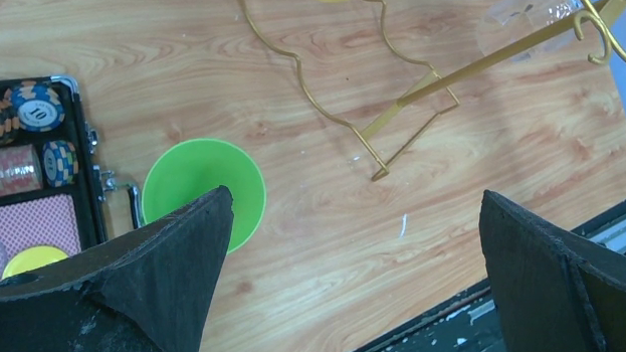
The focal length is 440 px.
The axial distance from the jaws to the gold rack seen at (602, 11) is 15.4 cm.
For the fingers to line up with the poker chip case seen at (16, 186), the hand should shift 28.0 cm left.
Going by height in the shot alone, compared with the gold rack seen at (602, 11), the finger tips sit lower.
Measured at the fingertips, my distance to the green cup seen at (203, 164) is 20.4 cm.
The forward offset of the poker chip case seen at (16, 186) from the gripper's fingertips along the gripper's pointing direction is 11.5 cm.
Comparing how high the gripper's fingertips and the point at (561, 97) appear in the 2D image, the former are lower.
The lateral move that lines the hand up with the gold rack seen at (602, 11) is 15.4 cm right.
